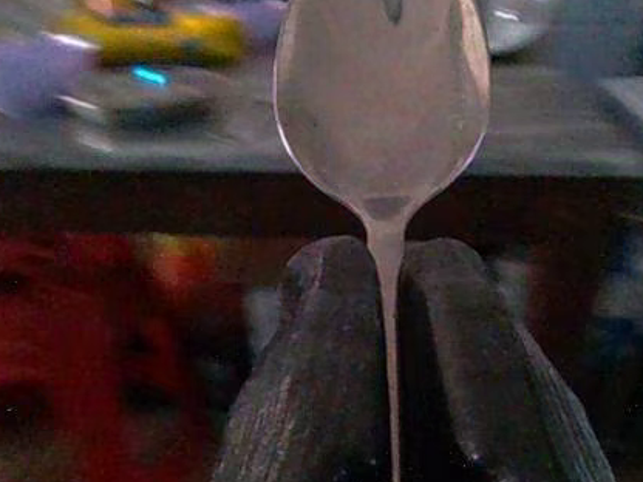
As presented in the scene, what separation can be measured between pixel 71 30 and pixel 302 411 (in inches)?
35.98

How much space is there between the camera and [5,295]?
0.857m

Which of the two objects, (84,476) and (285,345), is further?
(84,476)

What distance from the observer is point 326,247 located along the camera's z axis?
0.095m

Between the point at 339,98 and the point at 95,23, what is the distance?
0.851m

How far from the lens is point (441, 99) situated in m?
0.114

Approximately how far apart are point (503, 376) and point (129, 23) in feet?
2.966

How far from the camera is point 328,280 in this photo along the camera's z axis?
0.264ft

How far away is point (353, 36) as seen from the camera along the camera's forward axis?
11.6cm

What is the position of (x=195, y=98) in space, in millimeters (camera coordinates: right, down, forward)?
(-121, -137, 610)

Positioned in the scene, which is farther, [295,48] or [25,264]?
[25,264]

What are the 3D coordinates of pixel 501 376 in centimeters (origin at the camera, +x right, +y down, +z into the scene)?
(1.8, 1.4, 6.3)

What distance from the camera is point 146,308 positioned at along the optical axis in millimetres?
965

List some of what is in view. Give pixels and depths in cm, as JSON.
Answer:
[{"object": "metal spoon", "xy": [382, 57], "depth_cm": 11.5}]

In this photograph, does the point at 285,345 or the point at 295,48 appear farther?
the point at 295,48

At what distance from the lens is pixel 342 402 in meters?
0.061

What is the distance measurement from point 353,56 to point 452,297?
58 millimetres

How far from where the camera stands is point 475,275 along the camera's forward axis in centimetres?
8.4
